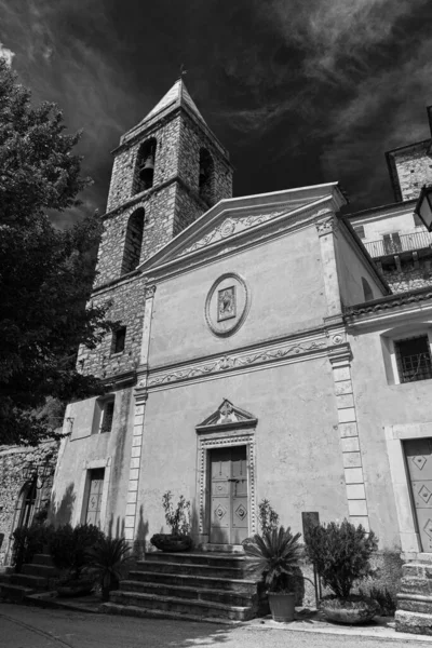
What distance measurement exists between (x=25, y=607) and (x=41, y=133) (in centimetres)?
1057

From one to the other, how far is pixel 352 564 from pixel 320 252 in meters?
7.37

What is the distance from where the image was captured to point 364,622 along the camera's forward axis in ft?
23.4

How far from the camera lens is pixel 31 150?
814 cm

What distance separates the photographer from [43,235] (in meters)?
7.55

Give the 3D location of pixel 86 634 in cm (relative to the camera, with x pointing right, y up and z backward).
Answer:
(-199, -478, -669)

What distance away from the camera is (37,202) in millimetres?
7645

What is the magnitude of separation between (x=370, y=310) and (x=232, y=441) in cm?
469

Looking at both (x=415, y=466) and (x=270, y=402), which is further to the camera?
(x=270, y=402)

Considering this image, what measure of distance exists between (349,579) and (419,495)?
2.15 m

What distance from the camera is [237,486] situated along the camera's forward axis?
10.9m

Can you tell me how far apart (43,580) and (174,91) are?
25525mm

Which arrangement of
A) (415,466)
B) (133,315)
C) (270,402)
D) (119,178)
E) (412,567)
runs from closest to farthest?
(412,567)
(415,466)
(270,402)
(133,315)
(119,178)

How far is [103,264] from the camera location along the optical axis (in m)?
19.4

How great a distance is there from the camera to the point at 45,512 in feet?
49.5

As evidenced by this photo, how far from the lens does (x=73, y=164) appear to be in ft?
31.1

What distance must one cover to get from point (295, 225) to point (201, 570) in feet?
29.7

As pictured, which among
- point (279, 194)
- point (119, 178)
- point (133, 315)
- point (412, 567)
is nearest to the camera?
point (412, 567)

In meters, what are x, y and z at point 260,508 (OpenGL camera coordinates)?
(1.02, -4.19, -9.90)

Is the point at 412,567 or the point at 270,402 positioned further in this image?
the point at 270,402

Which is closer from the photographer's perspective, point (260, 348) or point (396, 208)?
point (260, 348)

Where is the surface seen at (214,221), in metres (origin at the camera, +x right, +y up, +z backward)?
(-0.05, 3.40, -14.50)

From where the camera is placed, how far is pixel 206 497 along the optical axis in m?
11.1
